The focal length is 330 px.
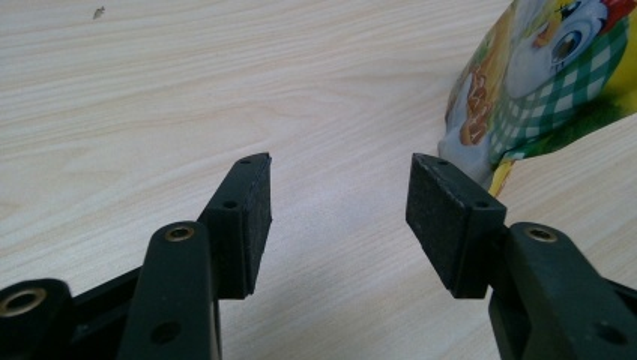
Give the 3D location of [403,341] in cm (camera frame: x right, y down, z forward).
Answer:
(3.3, 6.1, 12.2)

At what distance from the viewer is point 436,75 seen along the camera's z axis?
21.9 cm

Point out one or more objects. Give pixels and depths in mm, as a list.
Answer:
- pouch (541, 90): 105 mm

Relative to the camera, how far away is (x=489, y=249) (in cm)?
7.8

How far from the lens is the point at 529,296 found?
60 millimetres

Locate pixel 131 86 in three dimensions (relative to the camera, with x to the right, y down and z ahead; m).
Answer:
(-0.105, -0.053, 0.184)

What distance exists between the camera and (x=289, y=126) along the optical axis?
0.179 m

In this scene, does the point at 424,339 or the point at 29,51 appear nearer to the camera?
the point at 424,339

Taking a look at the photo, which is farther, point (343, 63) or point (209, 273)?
point (343, 63)

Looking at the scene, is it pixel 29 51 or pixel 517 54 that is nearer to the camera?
pixel 517 54

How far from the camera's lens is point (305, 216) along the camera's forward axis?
14.8 cm

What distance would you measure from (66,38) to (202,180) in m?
0.142

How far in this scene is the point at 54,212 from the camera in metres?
0.136

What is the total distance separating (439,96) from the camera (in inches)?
8.13

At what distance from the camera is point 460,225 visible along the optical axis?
0.078 m

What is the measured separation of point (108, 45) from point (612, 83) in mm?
244

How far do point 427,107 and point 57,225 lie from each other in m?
0.198

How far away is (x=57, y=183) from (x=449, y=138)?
189mm
